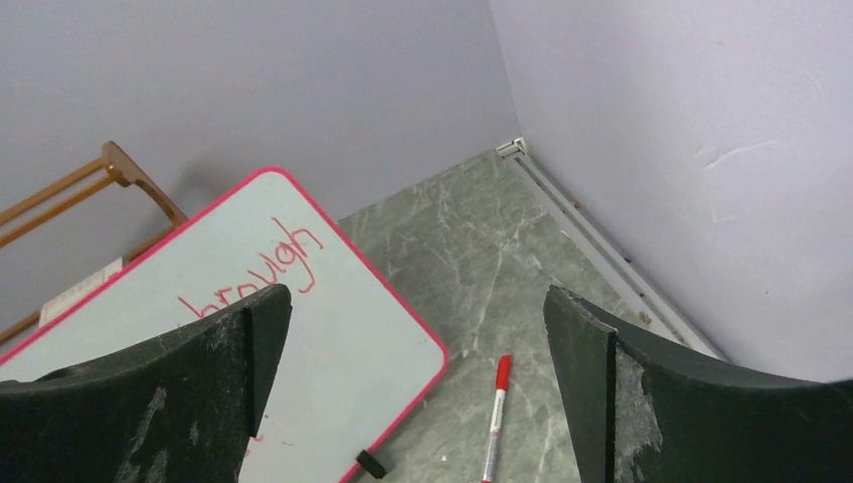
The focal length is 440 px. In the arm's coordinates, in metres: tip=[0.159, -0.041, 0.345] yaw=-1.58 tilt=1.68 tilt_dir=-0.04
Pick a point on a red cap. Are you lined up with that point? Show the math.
Red cap: pixel (505, 364)
Spot straight below the gripper: below the image
Gap right in the image ≈ -0.022 m
Gap up in the image ≈ 0.167 m
Image right, in the arm's axes = (cos(yaw), sin(yaw)) = (cos(-1.58), sin(-1.58)) = (-0.009, -1.000)
Image up, in the arm's axes = (-sin(yaw), cos(yaw)) = (1.000, -0.009)
Move = gap right × image right + gap up × image up = -0.022 × (-0.009, -1.000) + 0.167 × (1.000, -0.009) = (0.167, 0.020) m
Goal = tip + move = (0.159, -0.041) + (0.167, 0.020) = (0.326, -0.021) m
Distance to move = √(0.167² + 0.020²) = 0.168 m
Lined up (within 0.02 m)? 0.168 ≥ 0.02, so no
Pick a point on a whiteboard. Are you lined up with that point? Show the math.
Whiteboard: pixel (362, 364)
Spot straight below the gripper: below the image
Gap right in the image ≈ -0.161 m
Gap up in the image ≈ 0.151 m
Image right, in the arm's axes = (cos(yaw), sin(yaw)) = (cos(-1.58), sin(-1.58)) = (-0.009, -1.000)
Image up, in the arm's axes = (-sin(yaw), cos(yaw)) = (1.000, -0.009)
Move = gap right × image right + gap up × image up = -0.161 × (-0.009, -1.000) + 0.151 × (1.000, -0.009) = (0.152, 0.160) m
Goal = tip + move = (0.159, -0.041) + (0.152, 0.160) = (0.311, 0.119) m
Distance to move = √(0.152² + 0.160²) = 0.221 m
Lined up (within 0.02 m)? 0.221 ≥ 0.02, so no
